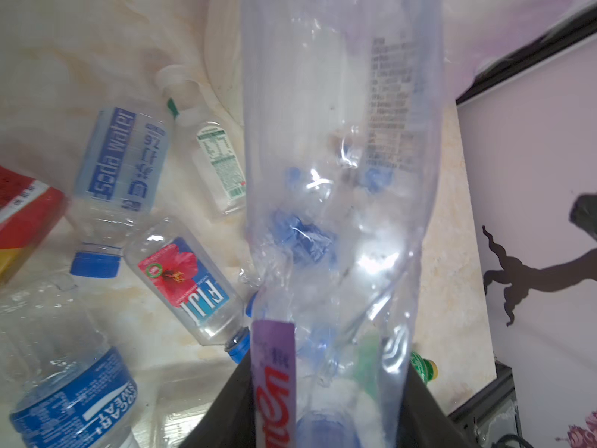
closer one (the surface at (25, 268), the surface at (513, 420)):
The surface at (25, 268).
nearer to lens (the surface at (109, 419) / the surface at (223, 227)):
The surface at (109, 419).
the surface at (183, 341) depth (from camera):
29.2 cm.
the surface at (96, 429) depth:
20.6 cm.
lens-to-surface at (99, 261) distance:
23.4 cm.
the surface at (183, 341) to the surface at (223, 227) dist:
12.5 cm.
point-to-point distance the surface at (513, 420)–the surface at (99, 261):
90.0 cm.
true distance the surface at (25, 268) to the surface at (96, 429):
14.2 cm.
